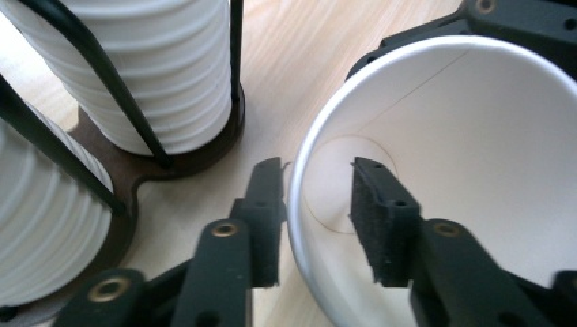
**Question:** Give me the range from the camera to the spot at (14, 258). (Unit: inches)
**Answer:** The camera is separated from the spot at (14, 258) by 4.3 inches.

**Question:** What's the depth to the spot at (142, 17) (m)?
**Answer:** Along the camera's viewing axis, the spot at (142, 17) is 0.099 metres out.

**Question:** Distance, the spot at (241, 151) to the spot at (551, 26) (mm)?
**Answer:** The real-world distance between the spot at (241, 151) and the spot at (551, 26) is approximately 167 millimetres.

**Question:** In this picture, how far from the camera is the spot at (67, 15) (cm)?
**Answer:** The depth of the spot at (67, 15) is 8.4 centimetres.

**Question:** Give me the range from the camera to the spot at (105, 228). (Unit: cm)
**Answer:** In this image, the depth of the spot at (105, 228) is roughly 16.0 centimetres.

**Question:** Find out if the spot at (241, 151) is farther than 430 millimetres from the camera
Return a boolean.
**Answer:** False

